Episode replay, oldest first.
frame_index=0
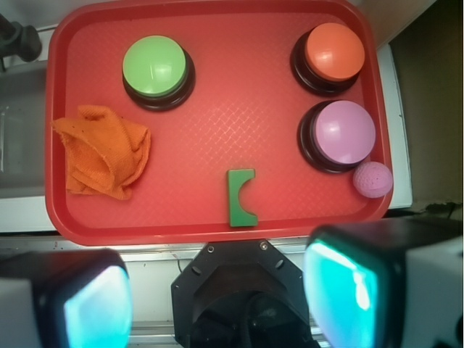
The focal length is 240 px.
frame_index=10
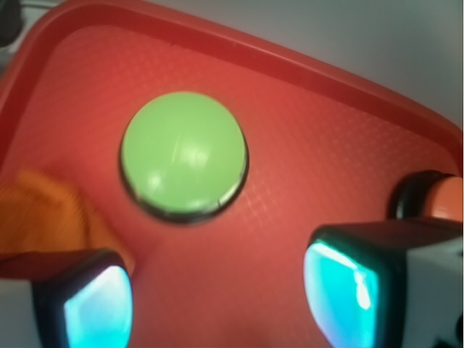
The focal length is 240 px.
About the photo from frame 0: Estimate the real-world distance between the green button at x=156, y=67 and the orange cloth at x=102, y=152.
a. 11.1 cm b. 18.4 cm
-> a.
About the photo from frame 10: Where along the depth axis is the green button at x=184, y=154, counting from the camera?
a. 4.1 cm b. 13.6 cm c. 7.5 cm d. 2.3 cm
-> b.
